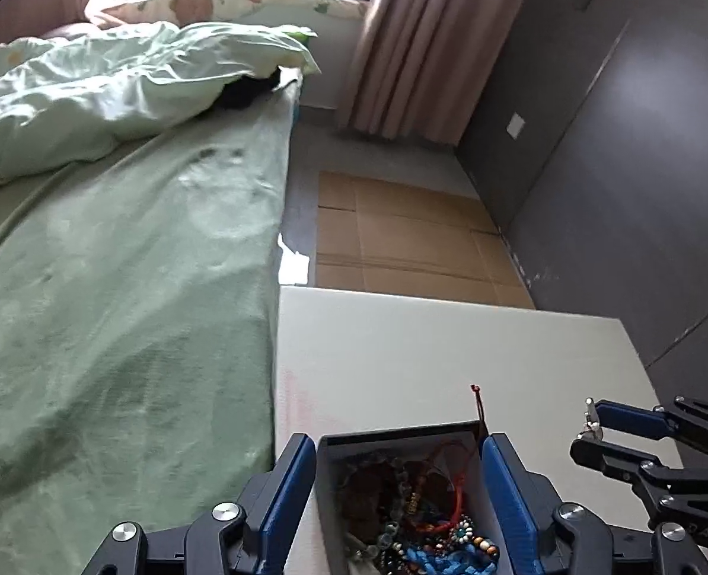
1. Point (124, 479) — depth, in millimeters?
184 millimeters
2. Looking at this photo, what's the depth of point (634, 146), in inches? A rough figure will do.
27 inches
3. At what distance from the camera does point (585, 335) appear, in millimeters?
371 millimeters
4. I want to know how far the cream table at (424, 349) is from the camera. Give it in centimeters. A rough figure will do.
31 centimeters
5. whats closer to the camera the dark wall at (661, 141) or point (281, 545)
point (281, 545)
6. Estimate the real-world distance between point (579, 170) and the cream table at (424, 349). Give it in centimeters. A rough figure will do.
95 centimeters
